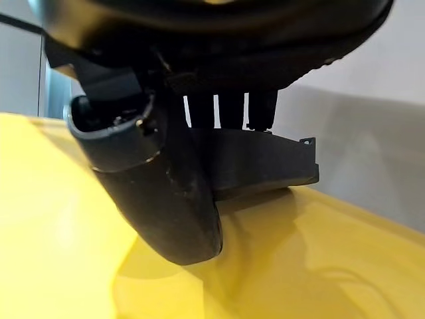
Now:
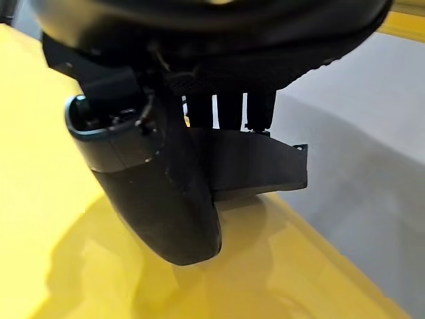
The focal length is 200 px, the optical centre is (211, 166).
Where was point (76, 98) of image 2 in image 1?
on the gripper
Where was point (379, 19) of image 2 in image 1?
on the gripper
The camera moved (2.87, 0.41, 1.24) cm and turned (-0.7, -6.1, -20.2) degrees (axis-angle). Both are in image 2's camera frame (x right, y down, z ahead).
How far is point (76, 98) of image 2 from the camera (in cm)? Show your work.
Match in image 1: it moves with the camera, so can't triangulate
Estimated depth ~ 5.7 cm
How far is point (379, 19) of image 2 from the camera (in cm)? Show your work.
Match in image 1: it moves with the camera, so can't triangulate
Estimated depth ~ 4.6 cm
